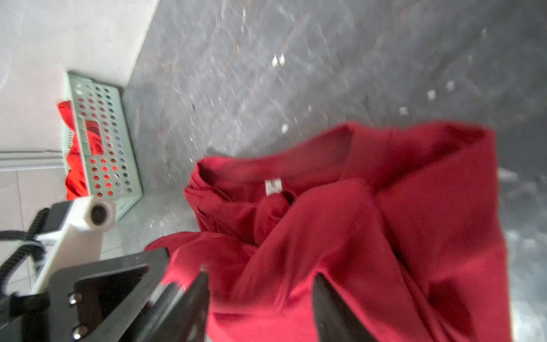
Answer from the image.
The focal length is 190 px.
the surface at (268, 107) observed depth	0.170 m
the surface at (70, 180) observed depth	0.491 m
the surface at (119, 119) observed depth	0.393 m
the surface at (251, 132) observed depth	0.185 m
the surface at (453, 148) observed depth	0.094 m
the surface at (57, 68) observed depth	0.341 m
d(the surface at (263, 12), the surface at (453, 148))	0.165 m
